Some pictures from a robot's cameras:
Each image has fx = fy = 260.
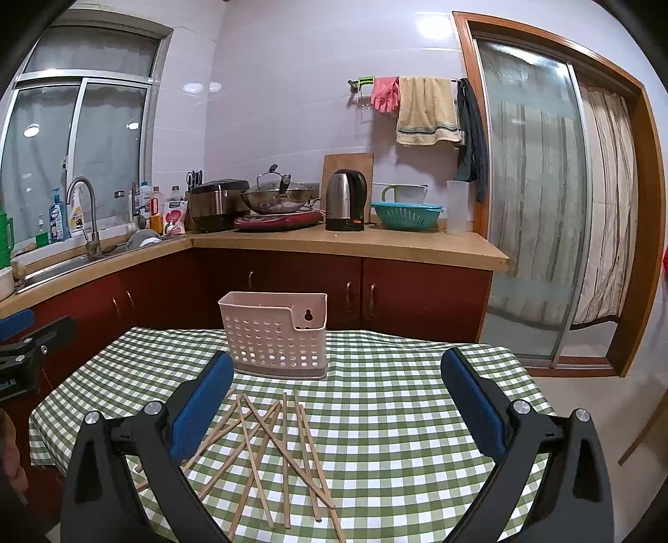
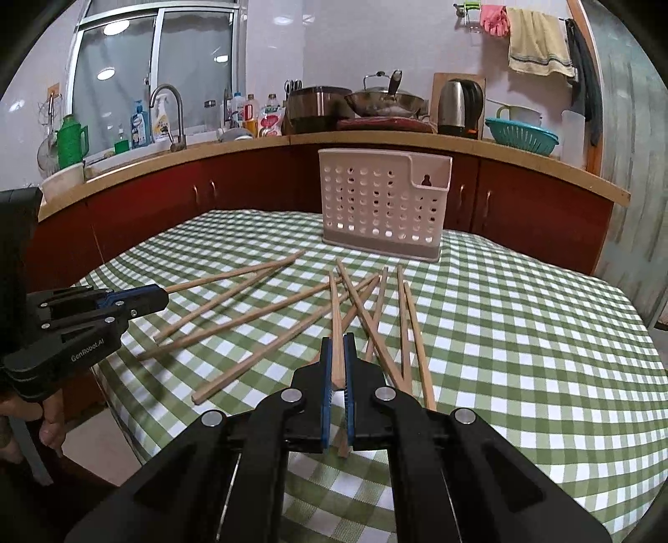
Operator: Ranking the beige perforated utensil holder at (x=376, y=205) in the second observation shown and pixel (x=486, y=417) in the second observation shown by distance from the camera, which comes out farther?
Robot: I'd go with the beige perforated utensil holder at (x=376, y=205) in the second observation shown.
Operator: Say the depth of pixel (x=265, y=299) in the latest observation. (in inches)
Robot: Around 10.9 in.
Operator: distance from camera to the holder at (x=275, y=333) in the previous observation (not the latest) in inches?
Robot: Close to 16.2 in.
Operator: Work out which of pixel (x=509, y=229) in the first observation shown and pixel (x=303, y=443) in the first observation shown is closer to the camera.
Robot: Pixel (x=303, y=443) in the first observation shown sits closer.
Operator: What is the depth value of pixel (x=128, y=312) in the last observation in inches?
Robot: That's 5.4 in.
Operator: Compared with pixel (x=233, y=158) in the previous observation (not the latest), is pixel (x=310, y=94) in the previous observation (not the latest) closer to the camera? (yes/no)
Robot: yes
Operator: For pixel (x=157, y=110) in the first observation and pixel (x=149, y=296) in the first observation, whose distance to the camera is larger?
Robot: My answer is pixel (x=157, y=110) in the first observation.
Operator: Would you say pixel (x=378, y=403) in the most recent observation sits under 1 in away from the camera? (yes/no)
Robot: no
